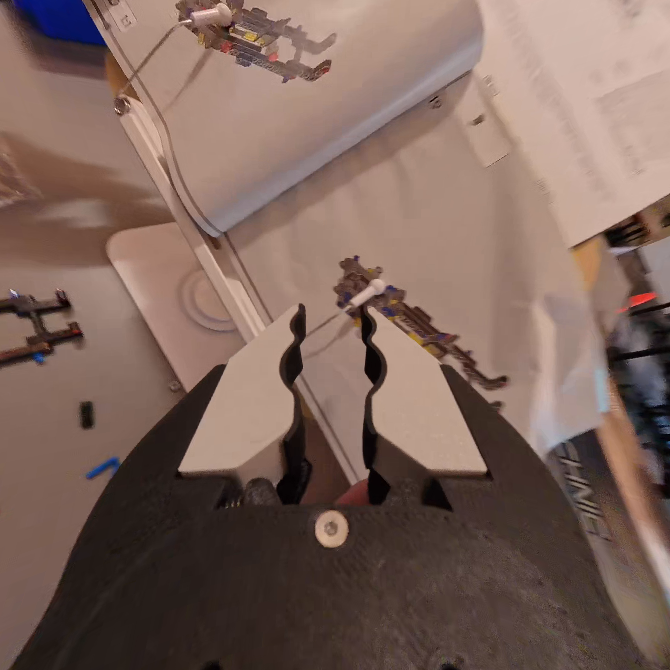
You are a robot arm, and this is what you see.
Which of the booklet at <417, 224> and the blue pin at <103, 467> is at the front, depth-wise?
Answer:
The closer one is the booklet.
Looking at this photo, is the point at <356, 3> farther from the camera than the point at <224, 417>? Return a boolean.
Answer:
true
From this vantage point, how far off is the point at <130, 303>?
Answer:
12.3 inches from the camera.
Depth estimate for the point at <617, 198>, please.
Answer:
Estimated at 6.9 inches.
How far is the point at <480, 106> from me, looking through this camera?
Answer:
Its depth is about 6.6 inches.
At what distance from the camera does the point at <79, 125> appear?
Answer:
It's about 13.2 inches away.
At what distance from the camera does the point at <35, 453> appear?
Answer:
Looks like 9.6 inches.
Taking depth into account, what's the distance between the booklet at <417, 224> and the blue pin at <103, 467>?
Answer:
Roughly 13.4 inches in a straight line.
